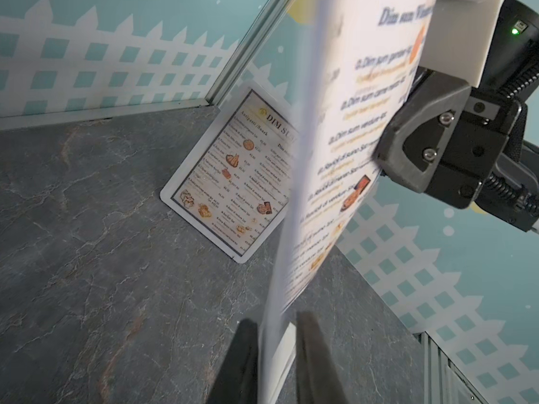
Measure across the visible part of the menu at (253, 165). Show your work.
True size: about 20.3 cm
Edges: (203, 231), (287, 122)
Apparent size = sqrt((287 - 203)^2 + (231 - 122)^2) = 138 px
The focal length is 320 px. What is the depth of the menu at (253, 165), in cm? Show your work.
Depth = focal length * true size / apparent size = 320 * 20.3 / 138 = 47.1 cm
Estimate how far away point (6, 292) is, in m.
0.297
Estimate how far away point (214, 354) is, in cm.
38.5
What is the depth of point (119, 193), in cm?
44.6
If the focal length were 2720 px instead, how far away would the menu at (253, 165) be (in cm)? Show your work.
Depth = focal length * true size / apparent size = 2720 * 20.3 / 138 = 400.1 cm
